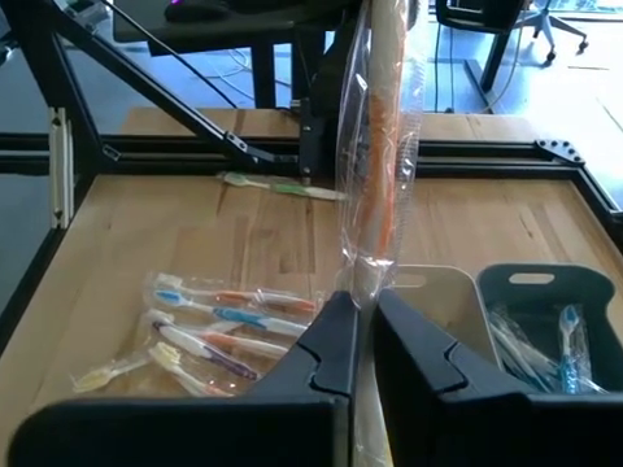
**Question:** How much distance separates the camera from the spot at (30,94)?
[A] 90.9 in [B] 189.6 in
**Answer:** [A] 90.9 in

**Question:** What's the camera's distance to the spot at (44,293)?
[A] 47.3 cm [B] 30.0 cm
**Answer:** [A] 47.3 cm

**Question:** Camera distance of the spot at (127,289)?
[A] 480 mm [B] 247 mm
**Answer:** [A] 480 mm

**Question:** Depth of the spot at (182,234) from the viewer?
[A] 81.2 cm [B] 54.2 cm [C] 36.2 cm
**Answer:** [B] 54.2 cm

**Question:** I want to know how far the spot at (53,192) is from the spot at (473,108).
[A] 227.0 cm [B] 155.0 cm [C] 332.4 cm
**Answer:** [A] 227.0 cm

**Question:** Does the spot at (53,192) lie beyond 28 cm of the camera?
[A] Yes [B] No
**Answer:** [A] Yes

